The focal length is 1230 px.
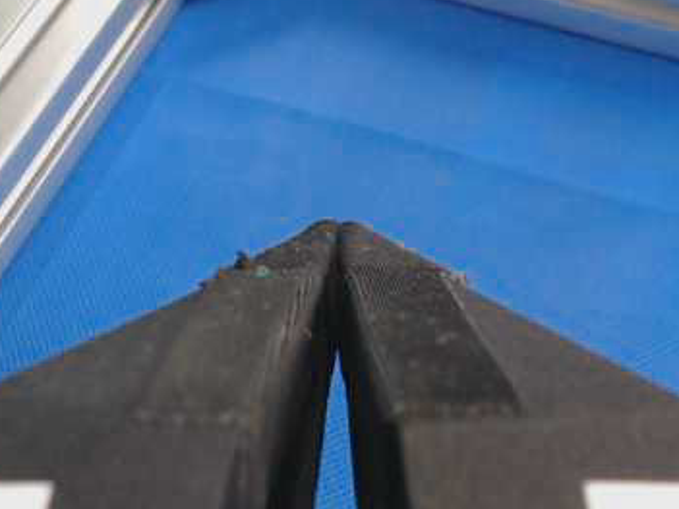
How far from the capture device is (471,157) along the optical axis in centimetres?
30.3

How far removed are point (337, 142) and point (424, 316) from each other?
20.1cm

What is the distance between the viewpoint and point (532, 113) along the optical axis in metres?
0.314

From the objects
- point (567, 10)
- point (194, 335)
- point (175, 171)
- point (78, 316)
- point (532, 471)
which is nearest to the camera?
point (532, 471)

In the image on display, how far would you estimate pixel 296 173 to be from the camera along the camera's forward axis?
0.973 feet

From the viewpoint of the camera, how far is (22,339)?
0.863ft

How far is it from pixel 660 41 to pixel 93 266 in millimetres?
159

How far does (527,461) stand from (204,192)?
0.740 feet

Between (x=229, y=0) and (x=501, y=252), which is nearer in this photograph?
(x=501, y=252)

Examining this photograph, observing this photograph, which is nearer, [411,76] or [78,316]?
[78,316]

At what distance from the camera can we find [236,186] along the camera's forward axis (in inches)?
11.53

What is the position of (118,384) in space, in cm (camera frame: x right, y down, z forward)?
(-1.5, 0.9, 8.5)

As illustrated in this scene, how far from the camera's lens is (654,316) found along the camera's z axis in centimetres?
27.6

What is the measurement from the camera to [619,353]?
26.9cm

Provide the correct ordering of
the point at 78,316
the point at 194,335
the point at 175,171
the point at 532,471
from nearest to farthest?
the point at 532,471, the point at 194,335, the point at 78,316, the point at 175,171

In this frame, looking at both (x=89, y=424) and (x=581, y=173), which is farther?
(x=581, y=173)

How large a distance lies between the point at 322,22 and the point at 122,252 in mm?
92

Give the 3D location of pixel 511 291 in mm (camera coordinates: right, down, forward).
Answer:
(39, 8, 278)

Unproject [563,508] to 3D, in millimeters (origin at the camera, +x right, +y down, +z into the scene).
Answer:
(12, 14, 67)

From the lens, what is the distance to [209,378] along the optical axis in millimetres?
87

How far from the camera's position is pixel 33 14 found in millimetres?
294

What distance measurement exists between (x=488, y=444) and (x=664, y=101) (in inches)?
10.34
